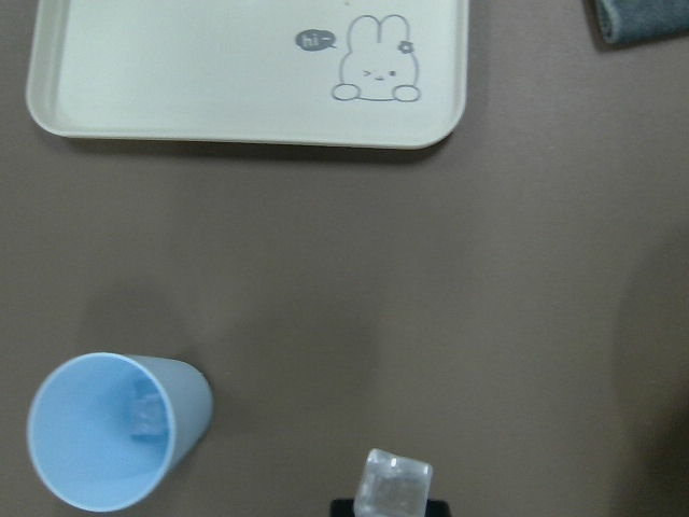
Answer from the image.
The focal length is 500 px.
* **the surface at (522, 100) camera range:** 0.332 metres
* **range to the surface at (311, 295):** 0.328 metres
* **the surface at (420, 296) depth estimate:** 0.321 metres
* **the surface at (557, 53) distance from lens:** 0.333 metres
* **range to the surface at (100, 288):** 0.342 metres
